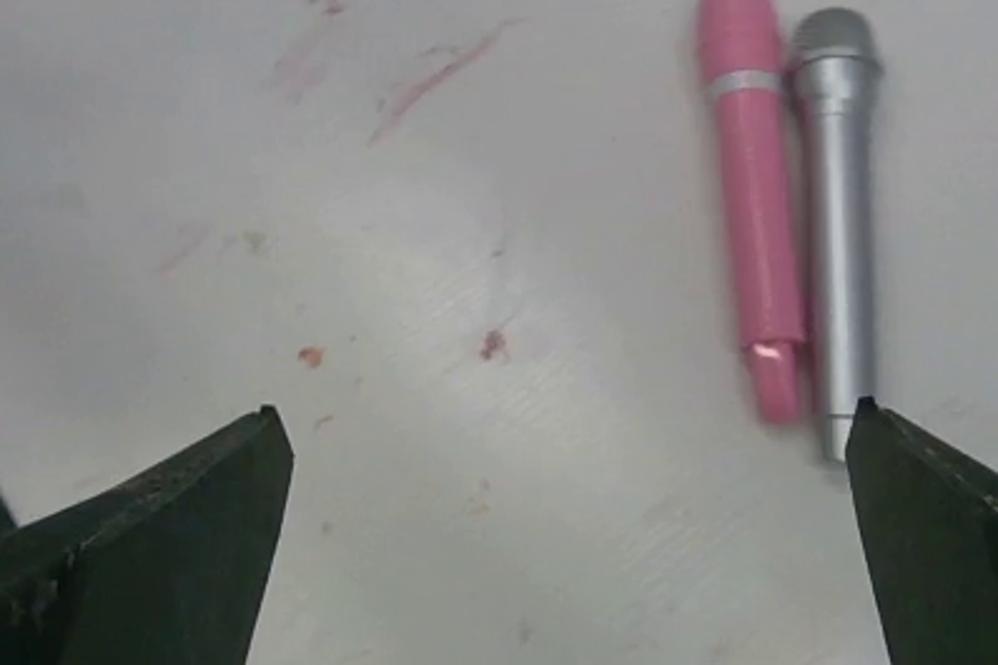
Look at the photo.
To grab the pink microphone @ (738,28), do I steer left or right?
For the pink microphone @ (738,28), it's right.
